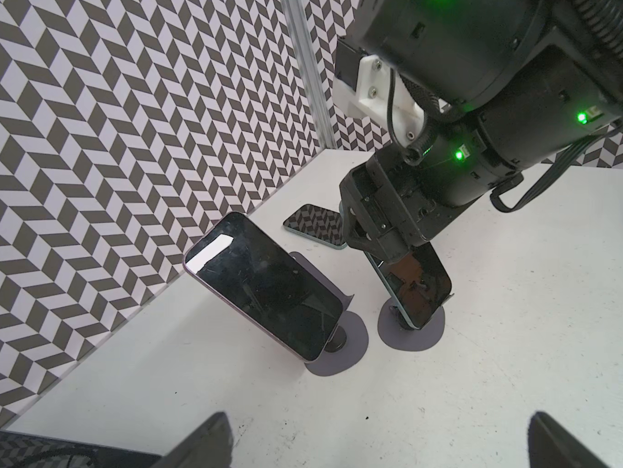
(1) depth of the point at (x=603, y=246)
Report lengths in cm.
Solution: 34.6 centimeters
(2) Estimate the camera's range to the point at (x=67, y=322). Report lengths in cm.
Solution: 50.4 centimeters
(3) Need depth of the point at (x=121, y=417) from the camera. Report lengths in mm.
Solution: 398 millimeters
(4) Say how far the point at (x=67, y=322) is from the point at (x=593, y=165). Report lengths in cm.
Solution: 92.6 centimeters
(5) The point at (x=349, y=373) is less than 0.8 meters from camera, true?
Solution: yes
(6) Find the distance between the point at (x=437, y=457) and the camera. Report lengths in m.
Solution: 0.249 meters
